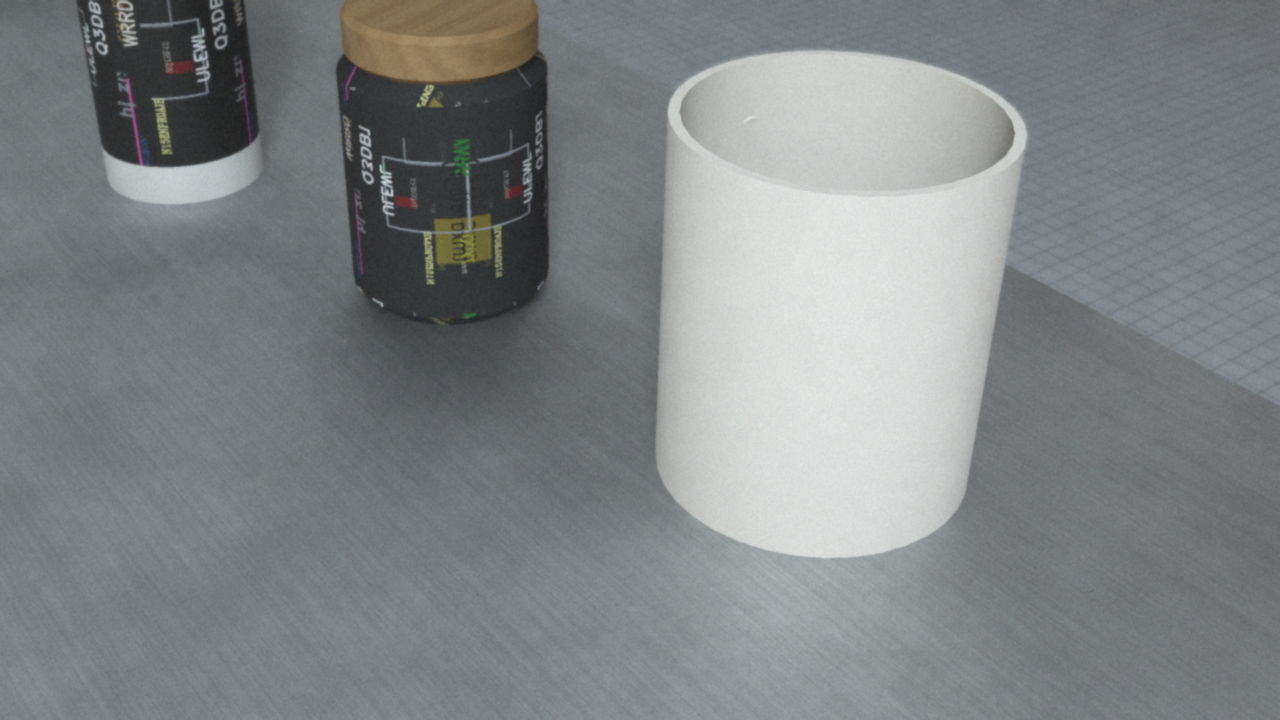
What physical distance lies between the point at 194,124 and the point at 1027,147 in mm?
1763

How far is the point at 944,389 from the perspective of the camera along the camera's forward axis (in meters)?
0.39

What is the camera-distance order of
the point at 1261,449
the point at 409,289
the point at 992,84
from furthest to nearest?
the point at 992,84
the point at 409,289
the point at 1261,449

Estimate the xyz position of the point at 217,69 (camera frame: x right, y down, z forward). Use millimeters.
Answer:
(-152, -104, 556)

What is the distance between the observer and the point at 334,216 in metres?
0.57

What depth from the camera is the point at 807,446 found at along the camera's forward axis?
1.287 feet

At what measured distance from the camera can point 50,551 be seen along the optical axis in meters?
0.41

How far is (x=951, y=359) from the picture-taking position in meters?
0.39

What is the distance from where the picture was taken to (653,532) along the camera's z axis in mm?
418

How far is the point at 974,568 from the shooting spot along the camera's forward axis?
0.41 meters

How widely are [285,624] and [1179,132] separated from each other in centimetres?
206.5

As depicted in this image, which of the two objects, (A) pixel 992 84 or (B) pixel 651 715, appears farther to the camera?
(A) pixel 992 84

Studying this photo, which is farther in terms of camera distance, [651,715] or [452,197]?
[452,197]

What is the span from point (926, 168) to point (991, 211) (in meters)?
0.06

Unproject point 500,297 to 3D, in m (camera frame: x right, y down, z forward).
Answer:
(-0.045, -0.020, 0.500)

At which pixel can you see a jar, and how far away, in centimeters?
(445, 155), 46.7 centimeters

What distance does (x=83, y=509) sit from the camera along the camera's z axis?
16.57 inches

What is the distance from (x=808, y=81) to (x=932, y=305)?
8.9 cm
